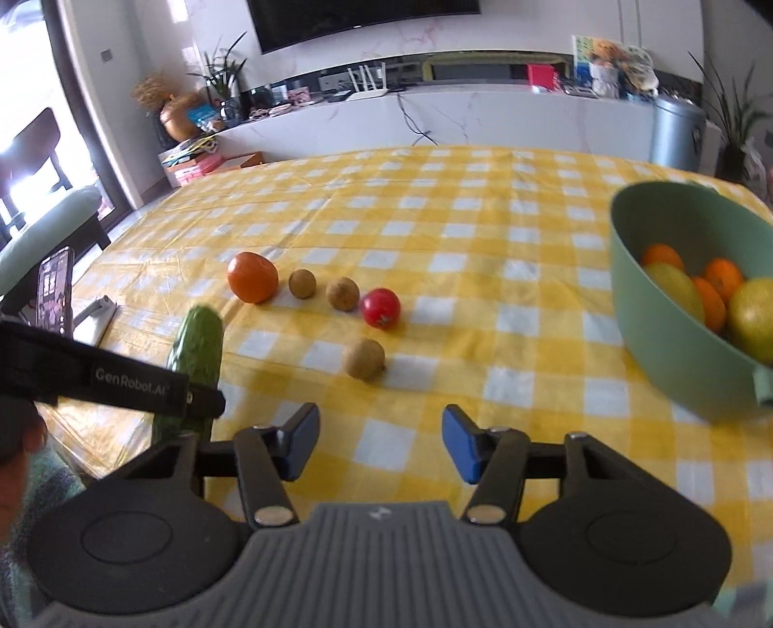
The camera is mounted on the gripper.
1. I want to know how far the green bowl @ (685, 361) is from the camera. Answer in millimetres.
129
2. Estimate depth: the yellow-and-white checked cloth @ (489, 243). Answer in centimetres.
31.4
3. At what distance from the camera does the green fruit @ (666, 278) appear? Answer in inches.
6.3
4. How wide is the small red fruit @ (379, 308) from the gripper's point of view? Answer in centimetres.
2.8
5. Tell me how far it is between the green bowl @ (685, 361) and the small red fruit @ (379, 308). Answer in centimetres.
19.5
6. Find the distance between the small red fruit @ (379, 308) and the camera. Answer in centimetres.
25.1
